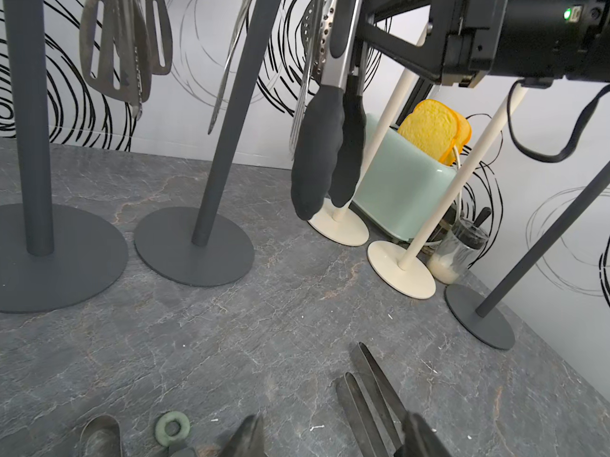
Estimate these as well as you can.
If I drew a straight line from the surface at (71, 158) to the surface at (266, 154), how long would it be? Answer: Roughly 0.345 m.
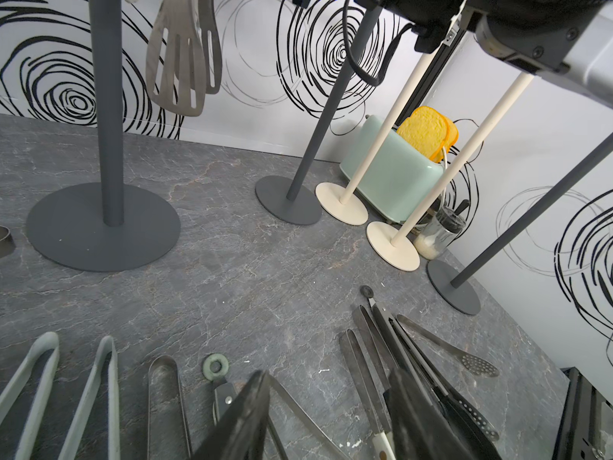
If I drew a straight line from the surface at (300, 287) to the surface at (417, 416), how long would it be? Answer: Roughly 0.318 m.
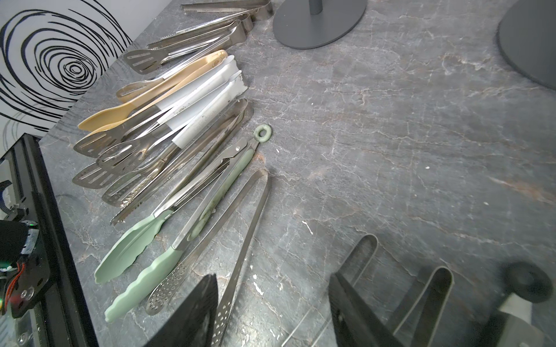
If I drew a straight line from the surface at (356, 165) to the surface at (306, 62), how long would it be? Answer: Roughly 0.160 m.
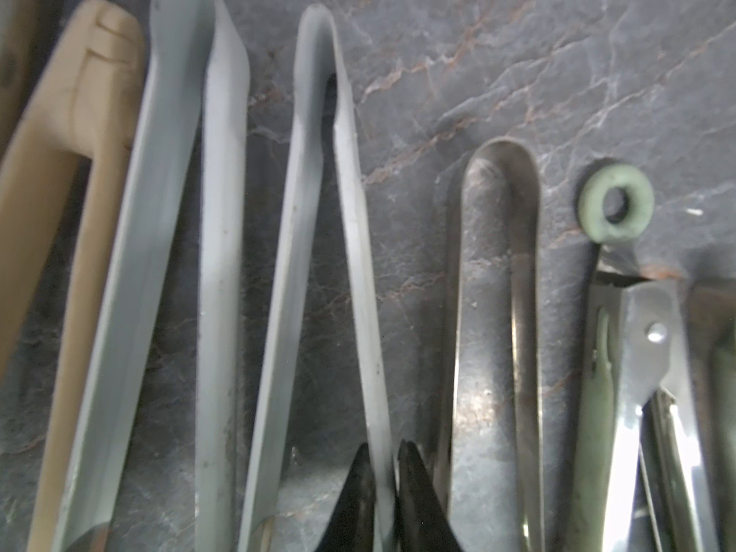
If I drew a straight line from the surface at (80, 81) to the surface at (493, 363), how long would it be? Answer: Roughly 0.132 m.
